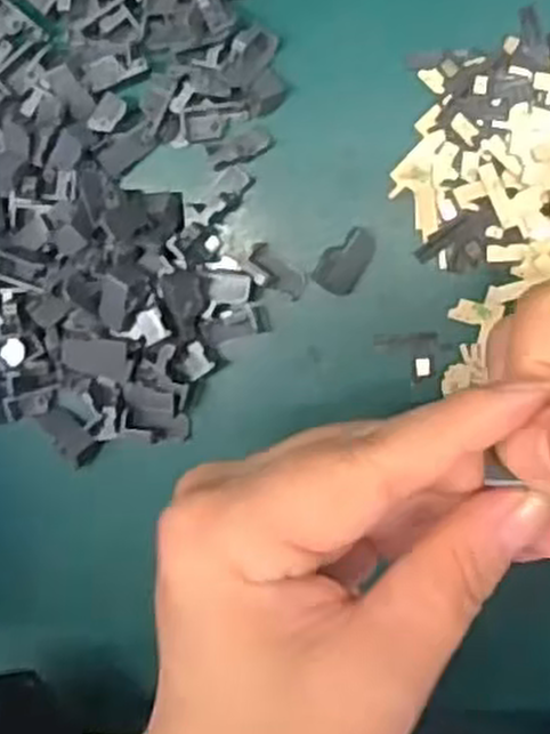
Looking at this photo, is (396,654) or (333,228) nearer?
(396,654)

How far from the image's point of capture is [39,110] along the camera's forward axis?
0.307 m

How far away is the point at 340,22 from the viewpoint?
290 mm

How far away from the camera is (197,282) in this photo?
30.0 centimetres

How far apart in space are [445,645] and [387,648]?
0.49 inches

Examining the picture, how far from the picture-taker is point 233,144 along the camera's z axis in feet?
0.977

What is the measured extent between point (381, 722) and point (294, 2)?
0.716ft

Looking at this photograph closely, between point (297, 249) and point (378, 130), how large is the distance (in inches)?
1.89

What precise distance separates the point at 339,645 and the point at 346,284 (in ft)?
0.458

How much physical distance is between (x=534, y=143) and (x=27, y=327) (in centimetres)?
18.0

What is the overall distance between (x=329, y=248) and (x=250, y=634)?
0.488ft

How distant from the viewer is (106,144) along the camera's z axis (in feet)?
1.005

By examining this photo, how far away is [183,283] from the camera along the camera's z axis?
298 mm

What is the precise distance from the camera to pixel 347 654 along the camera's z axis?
0.615ft

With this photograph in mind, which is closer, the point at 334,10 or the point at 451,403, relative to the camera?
the point at 451,403

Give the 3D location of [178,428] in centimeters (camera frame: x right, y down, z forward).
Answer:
(-3.3, 2.1, 32.0)

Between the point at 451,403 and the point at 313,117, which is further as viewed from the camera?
the point at 313,117

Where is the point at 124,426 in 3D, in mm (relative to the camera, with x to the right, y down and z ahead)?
(-51, 20, 318)

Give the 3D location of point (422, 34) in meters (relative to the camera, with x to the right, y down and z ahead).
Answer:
(0.048, -0.109, 0.286)

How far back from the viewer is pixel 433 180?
29.1 centimetres

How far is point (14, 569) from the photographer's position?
13.49 inches
